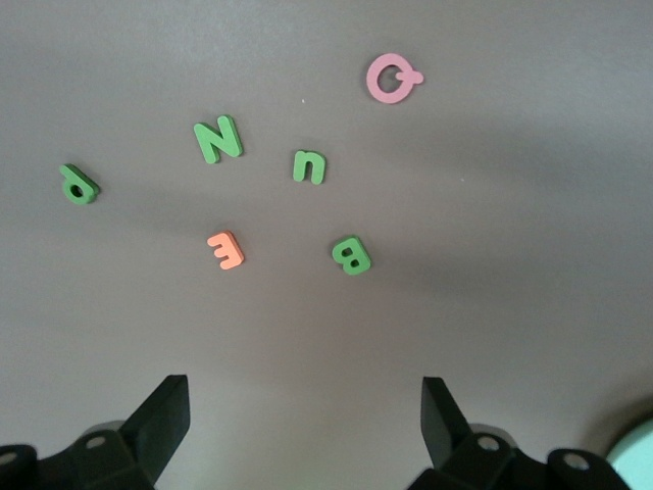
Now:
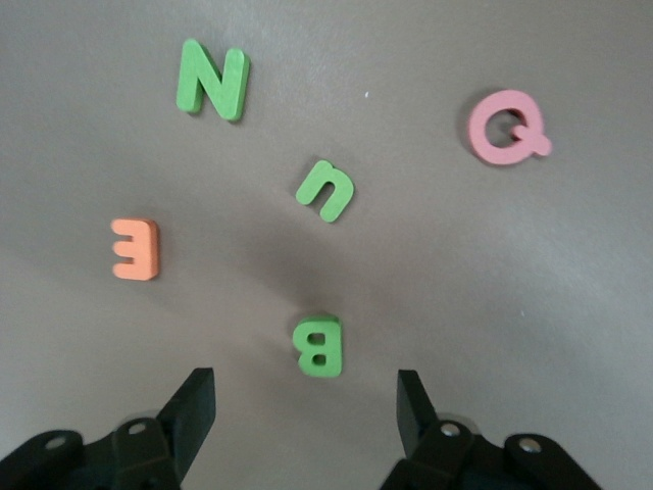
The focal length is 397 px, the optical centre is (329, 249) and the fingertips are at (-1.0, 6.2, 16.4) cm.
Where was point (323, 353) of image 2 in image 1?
[355, 258]
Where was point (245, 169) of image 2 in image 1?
[260, 177]
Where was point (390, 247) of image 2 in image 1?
[361, 180]
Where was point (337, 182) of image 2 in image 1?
[312, 159]
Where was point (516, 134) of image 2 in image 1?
[398, 78]
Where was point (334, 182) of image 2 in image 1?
[310, 160]
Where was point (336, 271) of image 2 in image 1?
[338, 208]
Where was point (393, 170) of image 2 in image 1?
[340, 135]
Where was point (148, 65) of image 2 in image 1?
[181, 148]
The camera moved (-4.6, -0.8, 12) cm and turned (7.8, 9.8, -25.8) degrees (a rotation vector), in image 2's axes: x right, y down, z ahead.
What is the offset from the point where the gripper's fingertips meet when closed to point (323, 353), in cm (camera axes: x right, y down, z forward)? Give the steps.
In image 1: (355, 258)
Lens distortion: small
With the camera's turn undone = (355, 258) rotated by (-7.8, -9.8, 25.8) degrees = (270, 306)
Parallax in x = 270 - 323 = -53 px
Pixels from centre = 270 - 329 = -59 px
Depth = (focal length * move right - pixels from centre * move ahead) / parallax = (397 * (-4.6) - (-59) * 12) / (-53) = (-1826.2 - (-708)) / (-53) = -1118.2 / (-53) = 21.1 cm
Right of the camera = (x - centre x) * depth / focal length = (323 - 329) * 21.1 / 397 = -0.3 cm
Down from the camera = (y - centre y) * depth / focal length = (353 - 249) * 21.1 / 397 = 5.5 cm
From the fingertips = (right, down, depth) - fingertips = (-0.3, 5.5, 21.1) - (-1.0, 6.2, 16.4) = (0.7, -0.7, 4.7) cm
Would the fingertips close on that exact spot? no
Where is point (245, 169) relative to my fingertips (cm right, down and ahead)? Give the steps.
In image 1: (260, 177)
Lens distortion: small
With the camera's turn undone = (260, 177) rotated by (-7.8, -9.8, 25.8) degrees = (219, 190)
Parallax in x = 219 - 245 = -26 px
Pixels from centre = 219 - 329 = -110 px
Depth = (focal length * move right - pixels from centre * move ahead) / parallax = (397 * (-4.6) - (-110) * 12) / (-26) = (-1826.2 - (-1320)) / (-26) = -506.2 / (-26) = 19.5 cm
Right of the camera = (x - centre x) * depth / focal length = (245 - 329) * 19.5 / 397 = -4.1 cm
Down from the camera = (y - centre y) * depth / focal length = (169 - 249) * 19.5 / 397 = -3.9 cm
From the fingertips = (right, down, depth) - fingertips = (-4.1, -3.9, 19.5) - (-1.0, 6.2, 16.4) = (-3.1, -10.1, 3.1) cm
Would the fingertips close on that exact spot? no
